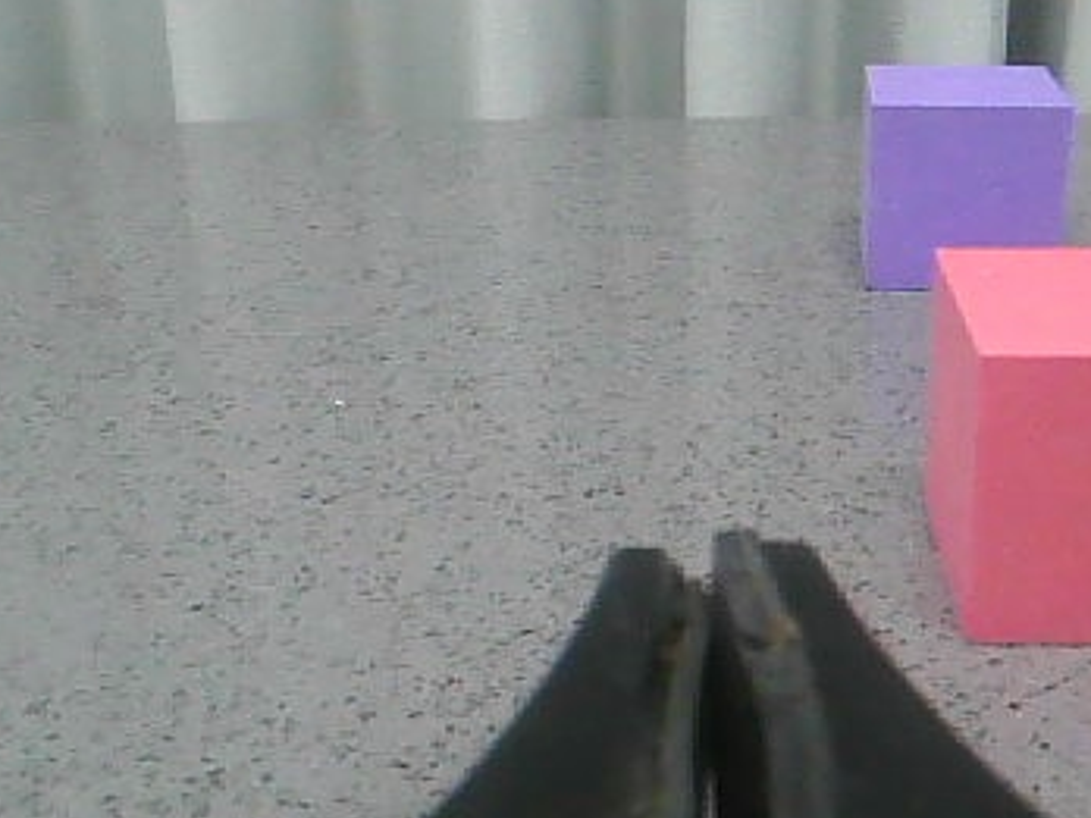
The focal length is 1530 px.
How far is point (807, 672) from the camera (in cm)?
9.6
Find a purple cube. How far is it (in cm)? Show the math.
Location: (970, 139)
Endpoints: (866, 177), (1067, 177)
Span in the image = 1067 − 866 = 201 px
Actual span ≈ 6.1 cm
Distance = focal length × actual span ÷ span in the image = 1530 × 6.1 ÷ 201 = 46.4 cm
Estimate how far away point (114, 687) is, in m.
0.284
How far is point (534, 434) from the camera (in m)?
0.386
